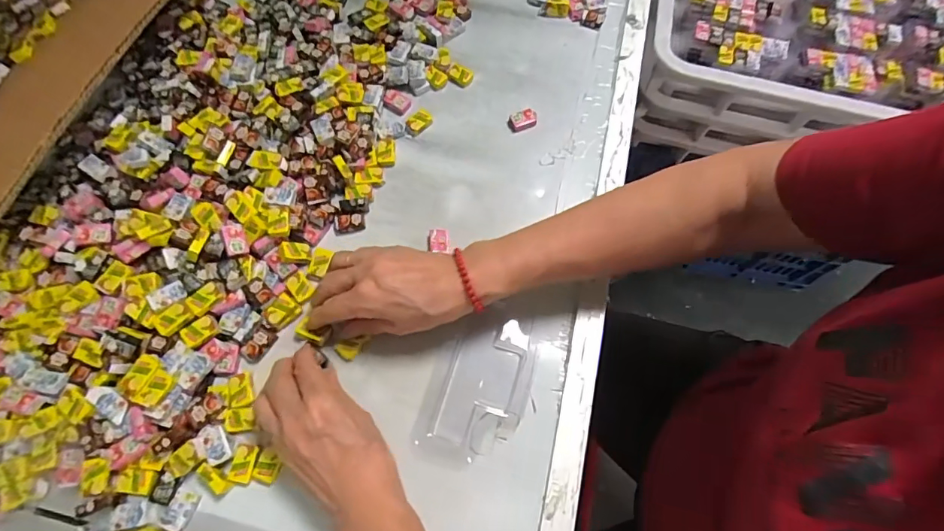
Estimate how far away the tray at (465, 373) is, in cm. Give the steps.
Edges: (503, 302), (449, 459)
Physical size: about 13.7 cm
Size in pixels = sqrt((503 - 449)^2 + (459 - 302)^2) = 166 px
Focal length: about 460 px
Distance from the camera = focal length * physical size / size in pixels = 460 * 13.7 / 166 = 38.0 cm
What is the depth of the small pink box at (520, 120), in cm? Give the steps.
Edges: (507, 125), (537, 114)
Physical size: about 3.2 cm
Size in pixels = sqrt((537 - 507)^2 + (125 - 114)^2) = 32 px
Distance from the camera = focal length * physical size / size in pixels = 460 * 3.2 / 32 = 46.0 cm
